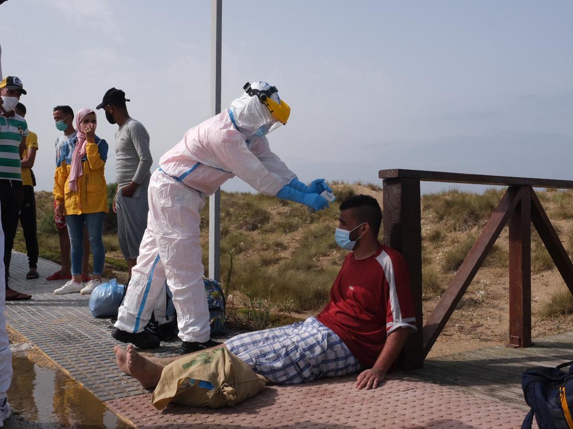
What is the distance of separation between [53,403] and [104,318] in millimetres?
2035

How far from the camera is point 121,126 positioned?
5242mm

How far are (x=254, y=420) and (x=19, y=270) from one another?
235 inches

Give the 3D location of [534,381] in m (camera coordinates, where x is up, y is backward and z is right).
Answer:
(-0.67, -2.30, 0.99)

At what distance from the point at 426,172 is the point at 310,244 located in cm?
1117

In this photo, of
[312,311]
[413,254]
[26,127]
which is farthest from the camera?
[312,311]

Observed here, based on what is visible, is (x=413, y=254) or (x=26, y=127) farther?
(x=26, y=127)

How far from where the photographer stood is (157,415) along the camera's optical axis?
268 cm

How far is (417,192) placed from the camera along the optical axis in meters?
3.52

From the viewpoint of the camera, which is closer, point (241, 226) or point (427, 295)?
point (427, 295)

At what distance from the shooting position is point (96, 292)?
488cm

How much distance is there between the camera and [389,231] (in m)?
3.54

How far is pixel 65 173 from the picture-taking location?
6.29 metres

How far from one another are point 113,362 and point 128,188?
188cm

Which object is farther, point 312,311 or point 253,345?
point 312,311

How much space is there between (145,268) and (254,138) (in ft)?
3.79

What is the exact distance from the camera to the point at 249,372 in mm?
2929

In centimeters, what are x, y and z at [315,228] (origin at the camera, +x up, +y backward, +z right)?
(-38, -1621, 83)

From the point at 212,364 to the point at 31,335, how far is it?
200 cm

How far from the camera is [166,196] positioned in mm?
3668

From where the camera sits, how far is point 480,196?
1627cm

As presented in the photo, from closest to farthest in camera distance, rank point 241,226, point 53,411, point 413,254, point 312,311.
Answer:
1. point 53,411
2. point 413,254
3. point 312,311
4. point 241,226

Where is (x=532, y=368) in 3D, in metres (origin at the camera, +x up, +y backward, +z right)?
(-0.64, -2.40, 1.03)
